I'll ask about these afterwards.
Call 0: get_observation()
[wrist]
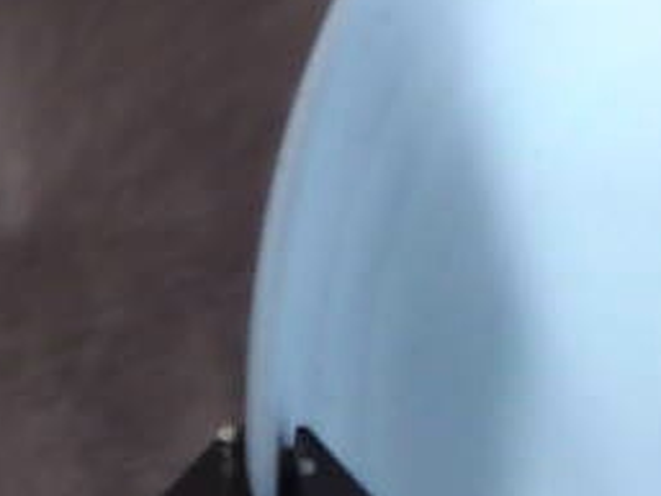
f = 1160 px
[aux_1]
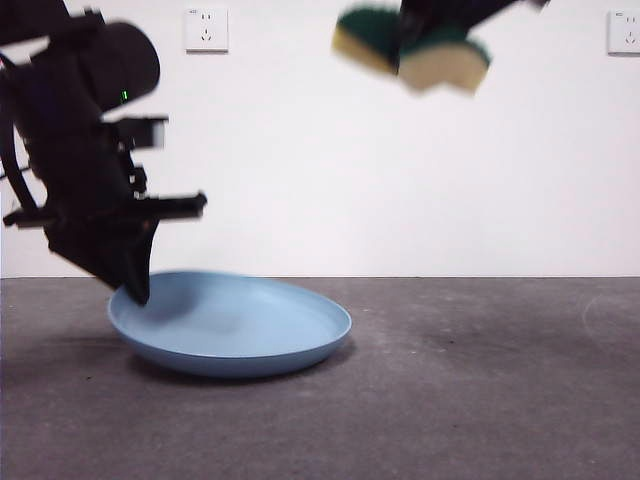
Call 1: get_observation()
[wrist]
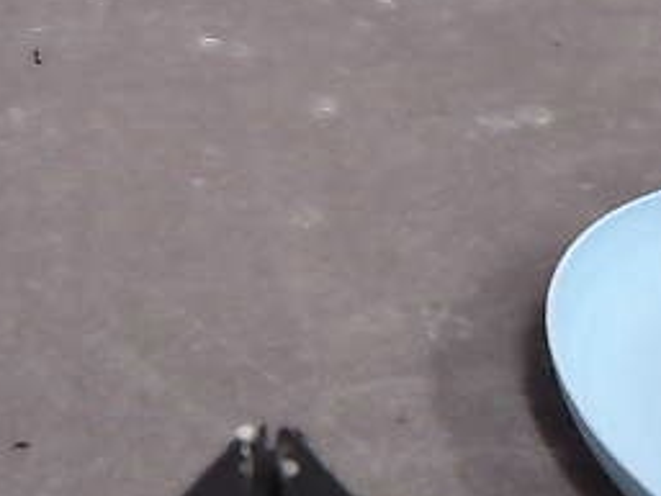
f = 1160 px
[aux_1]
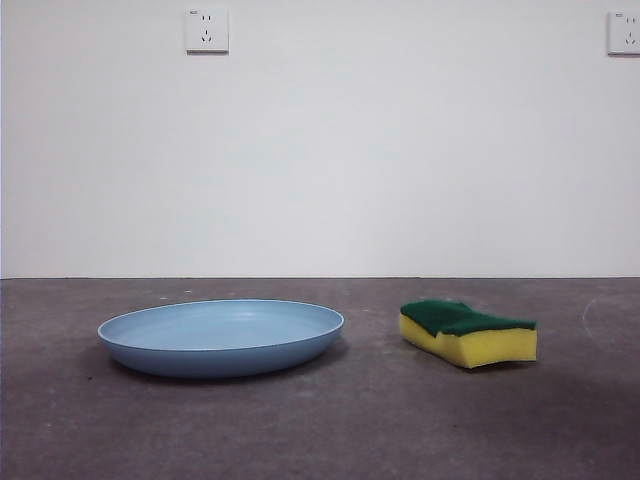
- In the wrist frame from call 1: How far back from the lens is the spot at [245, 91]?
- Around 479 mm.
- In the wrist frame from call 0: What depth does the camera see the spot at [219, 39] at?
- Around 193 mm.
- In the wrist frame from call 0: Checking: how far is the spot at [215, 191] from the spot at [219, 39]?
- Around 26 mm.
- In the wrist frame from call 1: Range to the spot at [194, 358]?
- Around 329 mm.
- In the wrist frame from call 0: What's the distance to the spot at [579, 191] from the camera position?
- Around 170 mm.
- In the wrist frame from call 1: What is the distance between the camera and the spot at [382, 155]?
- Around 439 mm.
